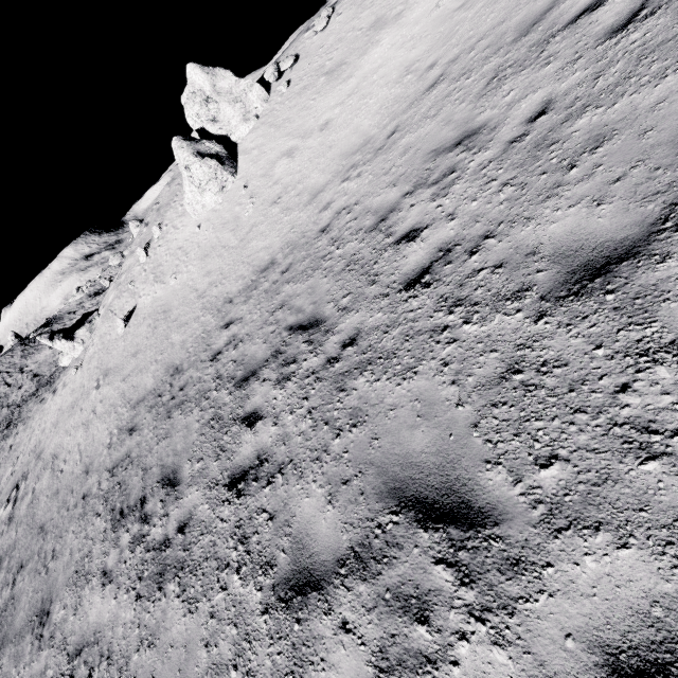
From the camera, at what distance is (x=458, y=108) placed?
645 centimetres

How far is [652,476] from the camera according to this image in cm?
211

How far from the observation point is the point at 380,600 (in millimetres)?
2857

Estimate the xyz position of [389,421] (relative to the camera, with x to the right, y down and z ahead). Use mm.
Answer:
(571, 932, 3850)

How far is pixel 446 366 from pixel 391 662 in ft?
8.41

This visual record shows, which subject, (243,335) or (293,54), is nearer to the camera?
(243,335)

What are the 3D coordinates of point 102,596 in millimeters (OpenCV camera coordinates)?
(-4229, 4607, 6055)

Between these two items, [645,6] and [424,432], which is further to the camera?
[645,6]

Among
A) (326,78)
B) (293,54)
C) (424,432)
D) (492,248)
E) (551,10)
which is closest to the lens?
(424,432)

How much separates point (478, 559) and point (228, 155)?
1604 cm

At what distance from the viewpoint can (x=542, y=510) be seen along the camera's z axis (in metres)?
2.40

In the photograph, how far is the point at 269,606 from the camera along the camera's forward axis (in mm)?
3635

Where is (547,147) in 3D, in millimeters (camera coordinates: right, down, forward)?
(2651, -2435, 4316)

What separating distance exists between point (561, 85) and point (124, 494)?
11.1 m

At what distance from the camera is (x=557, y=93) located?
184 inches

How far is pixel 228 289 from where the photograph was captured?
10695 millimetres

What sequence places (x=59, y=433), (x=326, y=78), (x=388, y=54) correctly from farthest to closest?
(x=59, y=433) → (x=326, y=78) → (x=388, y=54)

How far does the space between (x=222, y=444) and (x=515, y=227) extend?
18.8 ft

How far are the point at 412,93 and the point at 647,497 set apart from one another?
9496 millimetres

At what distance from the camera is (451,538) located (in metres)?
2.72

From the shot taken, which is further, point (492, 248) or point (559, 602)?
point (492, 248)

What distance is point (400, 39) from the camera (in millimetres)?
10141

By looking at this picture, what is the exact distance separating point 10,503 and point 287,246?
14.9m
